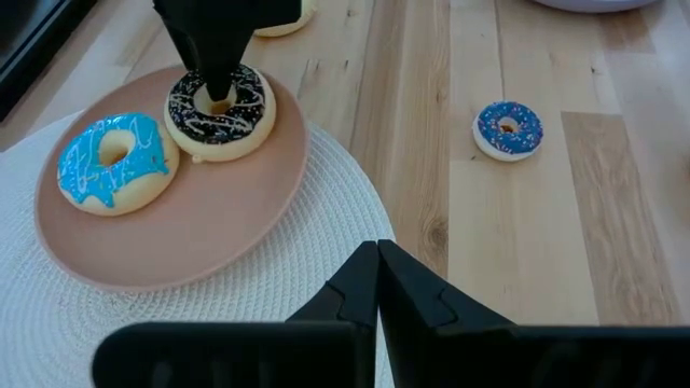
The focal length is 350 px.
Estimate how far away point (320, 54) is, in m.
0.330
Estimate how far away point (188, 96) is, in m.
0.256
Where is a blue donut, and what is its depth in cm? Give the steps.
Position in the image: (87, 178)
Edges: (64, 189), (157, 131)
Size in pixels = √((157 − 64)² + (189 − 131)²) = 110 px
Real size ≈ 7.0 cm
Distance = focal length × real size ÷ size in pixels = 350 × 7.0 ÷ 110 = 22.3 cm
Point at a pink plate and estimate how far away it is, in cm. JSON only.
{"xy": [149, 249], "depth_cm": 23.1}
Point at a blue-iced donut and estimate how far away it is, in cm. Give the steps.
Position in the image: (507, 128)
Edges: (473, 131), (542, 131)
Size in pixels = 542 − 473 = 69 px
Real size ≈ 4.8 cm
Distance = focal length × real size ÷ size in pixels = 350 × 4.8 ÷ 69 = 24.3 cm
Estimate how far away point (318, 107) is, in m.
0.297
